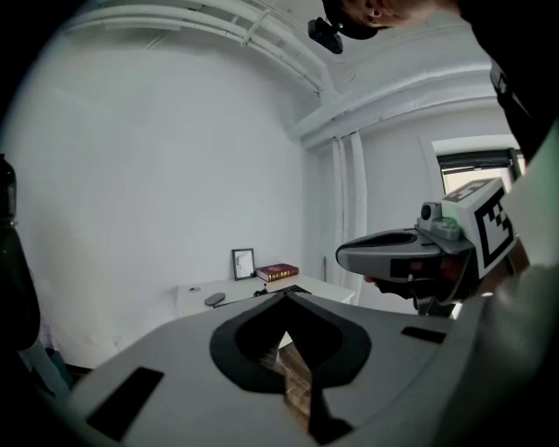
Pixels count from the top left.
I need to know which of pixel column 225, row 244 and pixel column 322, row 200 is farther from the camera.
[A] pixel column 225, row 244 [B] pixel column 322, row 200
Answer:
B
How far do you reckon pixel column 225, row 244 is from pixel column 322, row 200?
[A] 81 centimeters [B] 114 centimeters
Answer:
B
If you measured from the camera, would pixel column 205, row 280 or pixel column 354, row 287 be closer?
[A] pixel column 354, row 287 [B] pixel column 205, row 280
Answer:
B
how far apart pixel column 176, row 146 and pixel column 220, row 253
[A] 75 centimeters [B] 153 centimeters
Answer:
A
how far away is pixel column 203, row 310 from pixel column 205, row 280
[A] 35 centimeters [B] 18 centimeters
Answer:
A
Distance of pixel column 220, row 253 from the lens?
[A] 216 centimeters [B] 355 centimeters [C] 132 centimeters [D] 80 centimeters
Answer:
D
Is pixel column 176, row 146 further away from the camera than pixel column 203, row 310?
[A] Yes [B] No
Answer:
A
